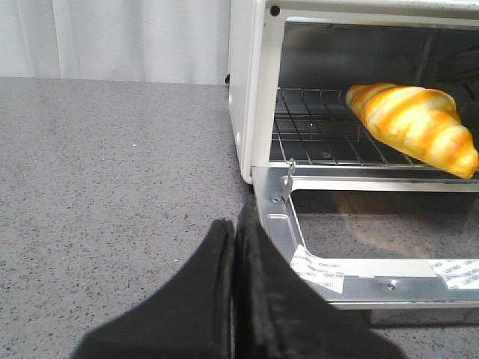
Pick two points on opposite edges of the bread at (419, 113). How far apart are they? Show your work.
True span ≈ 6.4 cm
Endpoints: (402, 153), (430, 89)
Span in pixels = √((430 - 402)² + (153 - 89)²) = 70 px
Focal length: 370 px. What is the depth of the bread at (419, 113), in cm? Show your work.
Depth = focal length × true span / span in pixels = 370 × 6.4 / 70 = 33.8 cm
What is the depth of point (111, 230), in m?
0.337
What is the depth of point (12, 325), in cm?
24.8
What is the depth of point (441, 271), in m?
0.269
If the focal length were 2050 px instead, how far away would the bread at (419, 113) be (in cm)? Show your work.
Depth = focal length × true span / span in pixels = 2050 × 6.4 / 70 = 187.4 cm
